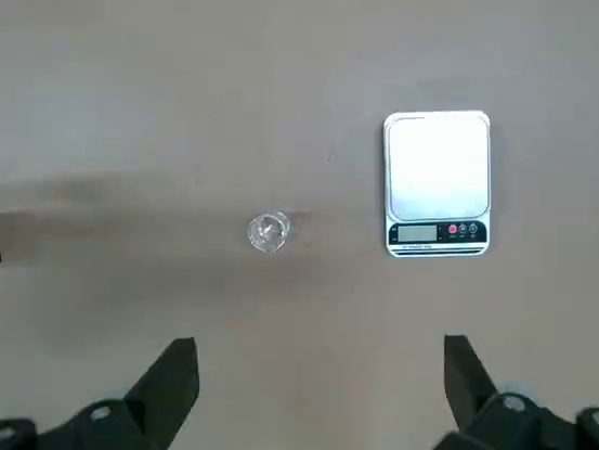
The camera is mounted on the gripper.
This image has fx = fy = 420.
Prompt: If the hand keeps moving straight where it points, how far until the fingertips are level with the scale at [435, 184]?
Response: ~423 millimeters

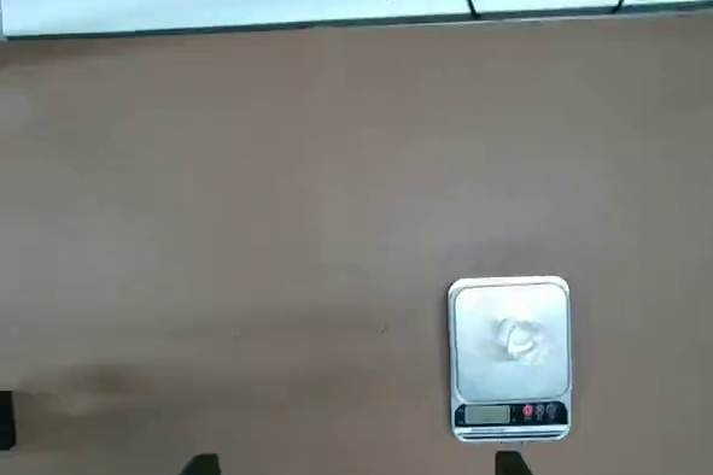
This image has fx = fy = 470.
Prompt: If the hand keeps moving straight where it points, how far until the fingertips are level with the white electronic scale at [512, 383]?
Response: ~398 millimeters

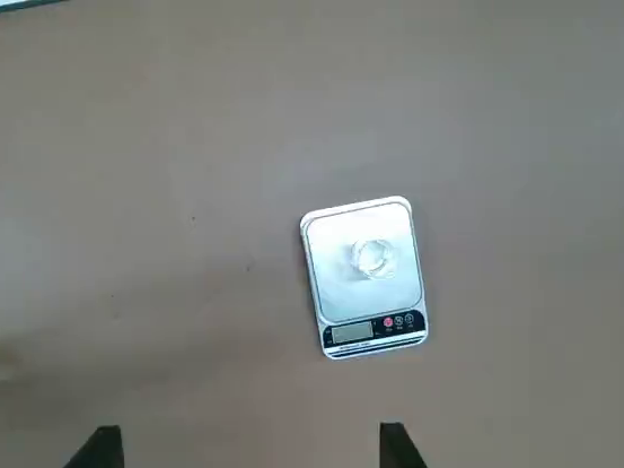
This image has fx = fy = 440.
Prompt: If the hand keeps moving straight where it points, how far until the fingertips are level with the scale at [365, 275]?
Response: ~416 millimeters

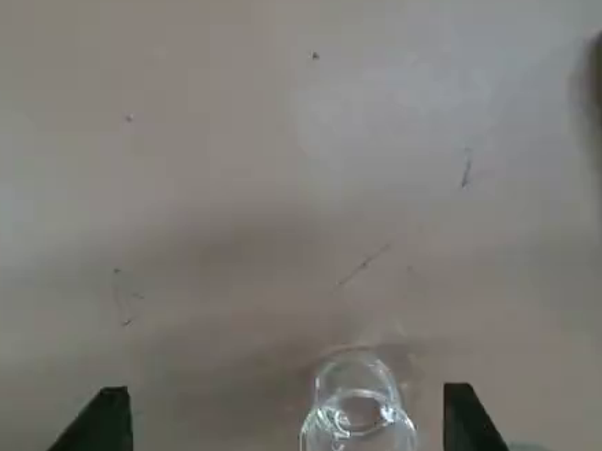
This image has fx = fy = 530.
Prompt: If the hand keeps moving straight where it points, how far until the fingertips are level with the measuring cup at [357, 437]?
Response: ~122 millimeters

